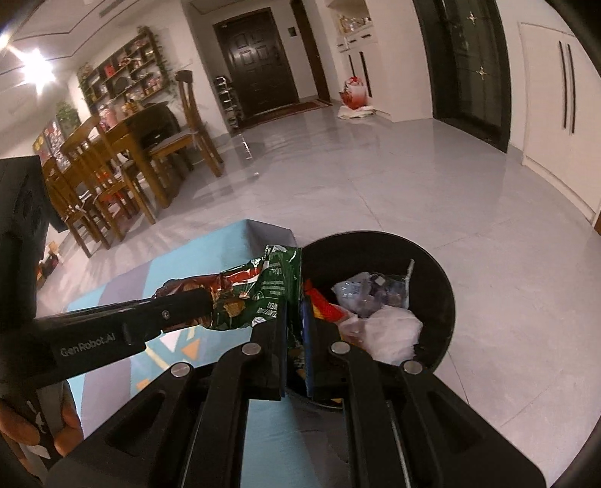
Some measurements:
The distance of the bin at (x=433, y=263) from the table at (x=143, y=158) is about 1.74m.
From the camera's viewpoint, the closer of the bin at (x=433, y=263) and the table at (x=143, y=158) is the bin.
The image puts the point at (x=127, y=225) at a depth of 1.59m.
